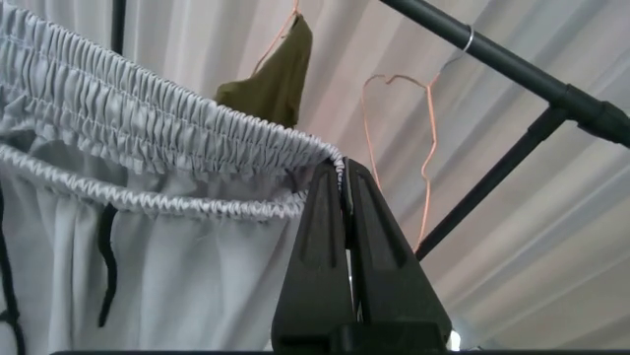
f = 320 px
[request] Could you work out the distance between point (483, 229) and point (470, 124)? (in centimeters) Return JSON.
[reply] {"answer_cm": 41.6}
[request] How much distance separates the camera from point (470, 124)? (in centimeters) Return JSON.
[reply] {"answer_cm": 103.6}
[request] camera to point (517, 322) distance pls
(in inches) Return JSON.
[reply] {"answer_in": 48.8}
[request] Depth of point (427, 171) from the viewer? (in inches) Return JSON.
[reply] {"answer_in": 45.5}
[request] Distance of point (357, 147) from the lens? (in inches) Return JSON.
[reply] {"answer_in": 49.9}
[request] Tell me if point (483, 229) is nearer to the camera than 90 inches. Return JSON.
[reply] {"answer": true}
